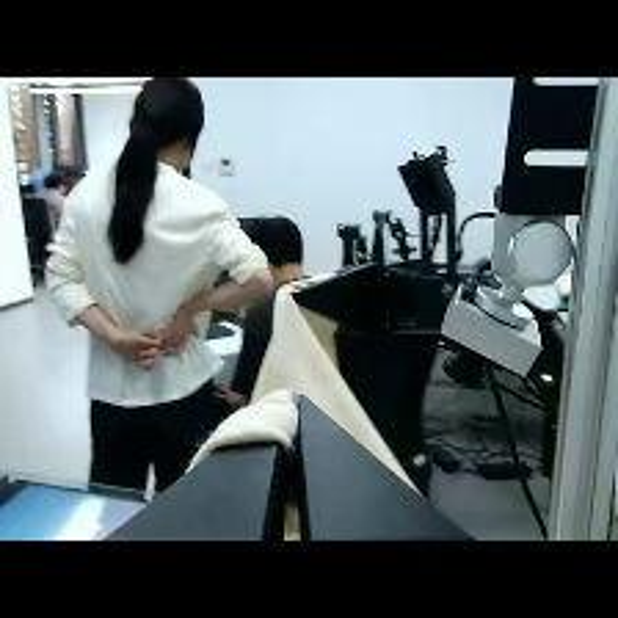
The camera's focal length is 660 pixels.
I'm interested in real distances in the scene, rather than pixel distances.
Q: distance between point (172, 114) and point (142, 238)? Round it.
29 cm or so.
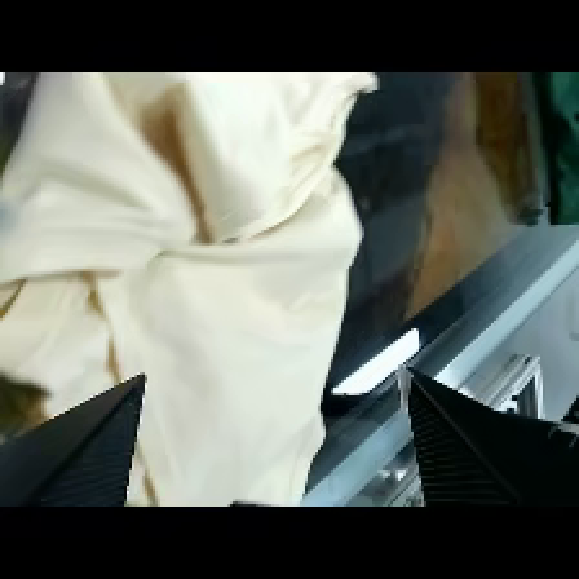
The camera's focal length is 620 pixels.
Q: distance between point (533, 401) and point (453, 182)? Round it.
38 cm or so.
